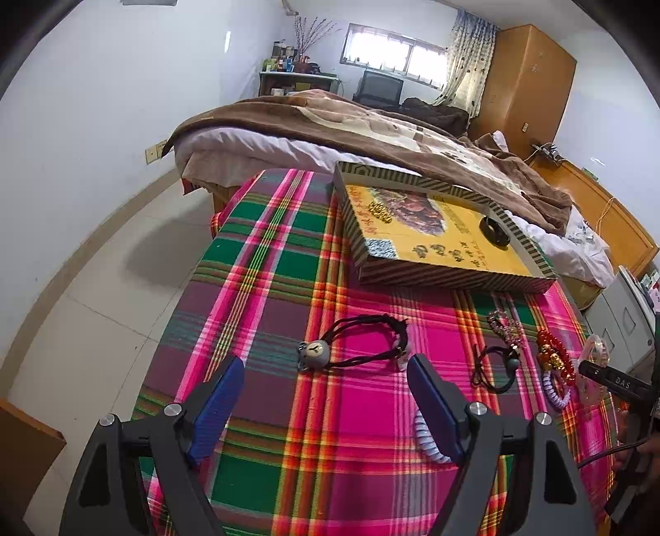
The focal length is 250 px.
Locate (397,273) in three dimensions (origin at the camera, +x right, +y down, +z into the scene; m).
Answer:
(0.064, -0.014, 0.224)

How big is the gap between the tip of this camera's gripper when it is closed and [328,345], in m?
0.055

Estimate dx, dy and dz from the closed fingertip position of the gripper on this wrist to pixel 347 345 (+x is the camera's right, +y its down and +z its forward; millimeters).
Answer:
(16, 8, 58)

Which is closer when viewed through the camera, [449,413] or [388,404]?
[449,413]

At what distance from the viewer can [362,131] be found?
33.41 inches

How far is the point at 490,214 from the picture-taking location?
1.369 ft

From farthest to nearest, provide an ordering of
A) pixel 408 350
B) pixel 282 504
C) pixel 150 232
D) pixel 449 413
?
pixel 150 232, pixel 408 350, pixel 282 504, pixel 449 413

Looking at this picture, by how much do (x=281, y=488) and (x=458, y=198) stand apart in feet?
1.653

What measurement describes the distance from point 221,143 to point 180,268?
0.514 meters

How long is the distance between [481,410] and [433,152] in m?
1.158

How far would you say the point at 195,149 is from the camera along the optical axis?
0.582m

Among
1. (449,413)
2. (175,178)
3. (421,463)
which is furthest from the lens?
(175,178)

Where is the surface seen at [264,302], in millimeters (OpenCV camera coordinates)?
(-51, 11, 201)

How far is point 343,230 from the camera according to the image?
29.0 cm

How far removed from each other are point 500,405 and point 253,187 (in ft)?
1.278

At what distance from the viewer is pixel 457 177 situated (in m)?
0.721

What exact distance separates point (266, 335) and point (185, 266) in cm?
85.8

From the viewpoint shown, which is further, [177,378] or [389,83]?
[389,83]

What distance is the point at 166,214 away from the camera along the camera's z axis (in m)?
1.063

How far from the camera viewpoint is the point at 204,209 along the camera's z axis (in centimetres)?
112.3

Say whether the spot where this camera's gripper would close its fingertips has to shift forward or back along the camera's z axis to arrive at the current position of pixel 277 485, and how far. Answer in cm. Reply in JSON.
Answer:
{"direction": "back", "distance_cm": 1.8}

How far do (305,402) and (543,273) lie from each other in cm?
40.3

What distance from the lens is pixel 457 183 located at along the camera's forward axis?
67.6cm

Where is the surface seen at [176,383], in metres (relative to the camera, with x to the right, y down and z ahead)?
(-0.101, 0.064, 0.140)

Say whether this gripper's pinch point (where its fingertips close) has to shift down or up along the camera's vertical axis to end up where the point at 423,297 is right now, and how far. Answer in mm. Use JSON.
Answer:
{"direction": "up", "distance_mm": 26}

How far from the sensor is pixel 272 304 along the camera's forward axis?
0.201 metres

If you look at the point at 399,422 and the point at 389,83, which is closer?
the point at 399,422
